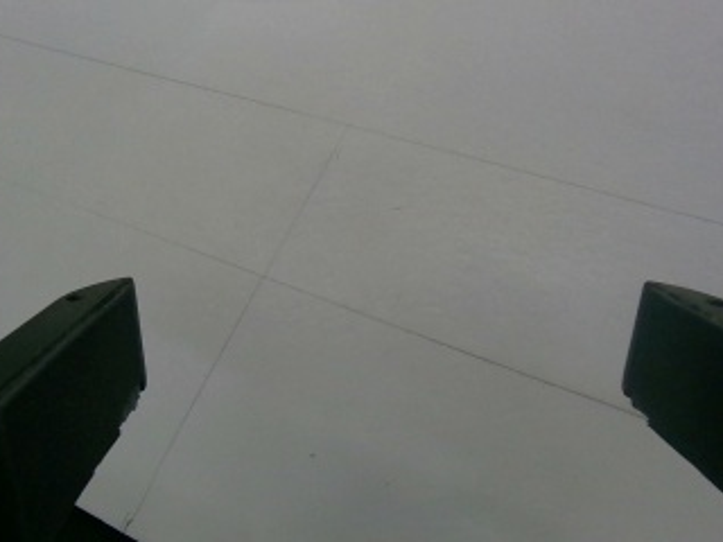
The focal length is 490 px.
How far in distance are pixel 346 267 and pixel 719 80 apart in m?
0.21

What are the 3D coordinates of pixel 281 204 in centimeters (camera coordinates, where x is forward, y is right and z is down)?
(23.1, -3.8, -3.2)

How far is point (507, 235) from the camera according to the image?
0.22m

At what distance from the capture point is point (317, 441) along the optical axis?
182mm

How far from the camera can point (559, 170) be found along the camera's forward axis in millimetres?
232

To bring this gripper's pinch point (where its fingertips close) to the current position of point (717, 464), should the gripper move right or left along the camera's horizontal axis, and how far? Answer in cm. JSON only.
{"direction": "right", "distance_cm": 5.0}

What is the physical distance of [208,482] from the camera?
177 millimetres

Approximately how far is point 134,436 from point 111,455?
1.0 cm

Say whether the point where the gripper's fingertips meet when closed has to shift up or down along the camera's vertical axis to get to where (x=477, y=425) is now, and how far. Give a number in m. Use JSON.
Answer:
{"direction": "down", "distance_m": 0.050}

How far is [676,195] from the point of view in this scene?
22.2 centimetres

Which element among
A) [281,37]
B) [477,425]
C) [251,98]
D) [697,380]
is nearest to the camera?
[697,380]

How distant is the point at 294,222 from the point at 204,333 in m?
0.06

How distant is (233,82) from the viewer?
0.885ft

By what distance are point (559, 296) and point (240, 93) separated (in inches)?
7.55

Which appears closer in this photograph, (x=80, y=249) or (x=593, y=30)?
(x=80, y=249)

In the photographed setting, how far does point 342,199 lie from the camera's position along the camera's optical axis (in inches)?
9.05

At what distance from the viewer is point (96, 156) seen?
0.25m

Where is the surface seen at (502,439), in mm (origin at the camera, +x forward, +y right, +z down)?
(179, 50, 61)

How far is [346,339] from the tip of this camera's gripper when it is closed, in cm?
8.9

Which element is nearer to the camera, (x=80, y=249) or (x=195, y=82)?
(x=80, y=249)

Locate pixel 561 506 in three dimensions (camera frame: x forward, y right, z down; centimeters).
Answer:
(16.9, 6.7, 8.0)

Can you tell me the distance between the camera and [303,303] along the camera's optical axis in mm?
207

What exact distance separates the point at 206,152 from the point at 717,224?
23.6cm

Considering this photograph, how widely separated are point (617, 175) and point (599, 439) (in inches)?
4.71

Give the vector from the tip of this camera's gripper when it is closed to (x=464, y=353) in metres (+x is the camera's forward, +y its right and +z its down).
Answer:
(0.082, 0.037, 0.026)

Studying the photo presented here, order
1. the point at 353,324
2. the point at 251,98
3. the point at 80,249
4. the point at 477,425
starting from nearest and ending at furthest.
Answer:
the point at 477,425 → the point at 353,324 → the point at 80,249 → the point at 251,98

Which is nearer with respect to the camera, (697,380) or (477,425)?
(697,380)
